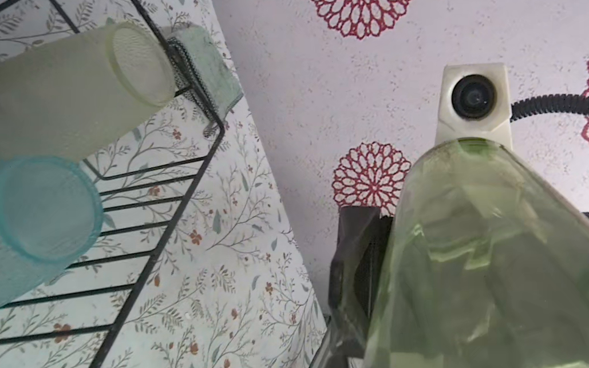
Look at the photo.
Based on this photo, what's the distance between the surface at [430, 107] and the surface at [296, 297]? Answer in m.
Approximately 0.400 m
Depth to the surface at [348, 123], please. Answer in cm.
Approximately 74.7 cm
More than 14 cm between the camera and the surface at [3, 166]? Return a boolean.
True
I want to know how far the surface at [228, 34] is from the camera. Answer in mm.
Approximately 806 mm
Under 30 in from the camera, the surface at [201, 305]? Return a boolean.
True
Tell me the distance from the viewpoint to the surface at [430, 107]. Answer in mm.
Approximately 683 mm
